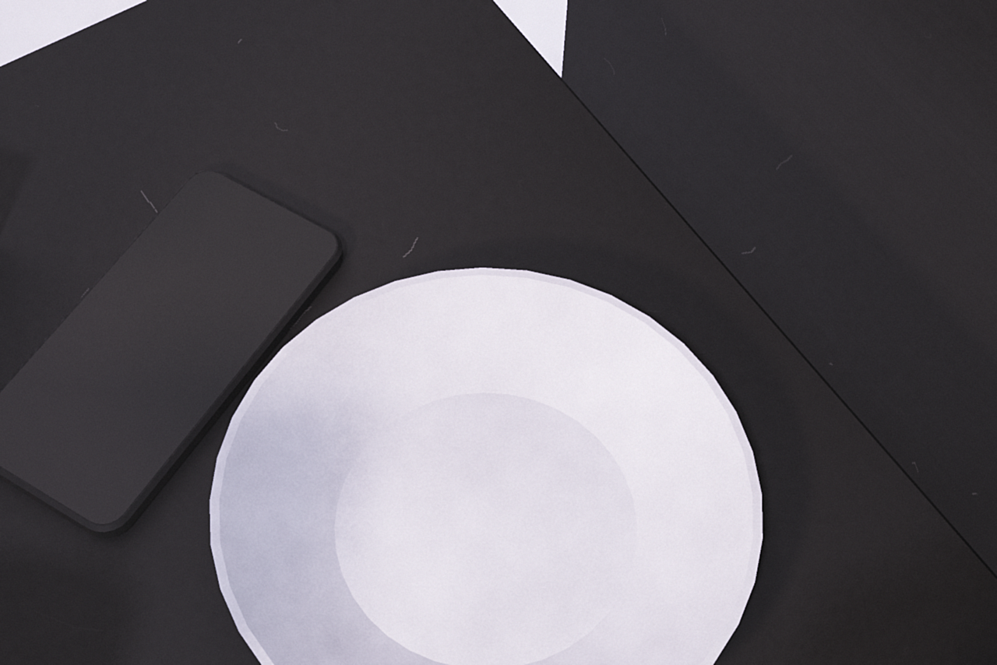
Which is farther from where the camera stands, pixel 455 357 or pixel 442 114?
pixel 442 114

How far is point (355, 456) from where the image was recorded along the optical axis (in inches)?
22.39

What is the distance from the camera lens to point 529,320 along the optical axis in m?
0.584

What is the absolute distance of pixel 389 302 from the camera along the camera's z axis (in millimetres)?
580

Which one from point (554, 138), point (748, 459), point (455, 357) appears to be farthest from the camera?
point (554, 138)

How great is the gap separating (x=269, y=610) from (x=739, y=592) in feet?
0.482

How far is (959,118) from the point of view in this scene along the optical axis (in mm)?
635

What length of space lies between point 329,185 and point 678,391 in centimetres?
16.0

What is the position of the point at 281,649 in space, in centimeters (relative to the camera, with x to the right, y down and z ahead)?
(-6.7, 9.7, 51.5)

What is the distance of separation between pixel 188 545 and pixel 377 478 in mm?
66

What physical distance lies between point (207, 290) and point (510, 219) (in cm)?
11.5

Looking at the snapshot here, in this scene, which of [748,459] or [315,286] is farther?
[315,286]

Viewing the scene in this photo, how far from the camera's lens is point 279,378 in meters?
0.563

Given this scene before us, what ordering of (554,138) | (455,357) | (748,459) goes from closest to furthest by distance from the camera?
(748,459), (455,357), (554,138)

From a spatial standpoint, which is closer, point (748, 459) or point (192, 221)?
point (748, 459)

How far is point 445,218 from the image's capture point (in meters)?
0.626

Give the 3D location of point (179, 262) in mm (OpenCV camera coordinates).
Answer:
(-115, -25, 604)

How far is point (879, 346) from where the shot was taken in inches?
30.24

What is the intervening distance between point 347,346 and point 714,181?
12.26 inches

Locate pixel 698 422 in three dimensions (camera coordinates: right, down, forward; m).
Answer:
(0.067, 0.030, 0.561)

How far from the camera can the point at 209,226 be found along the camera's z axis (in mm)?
612

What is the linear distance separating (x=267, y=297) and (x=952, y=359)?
0.304 m

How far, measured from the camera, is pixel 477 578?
547mm
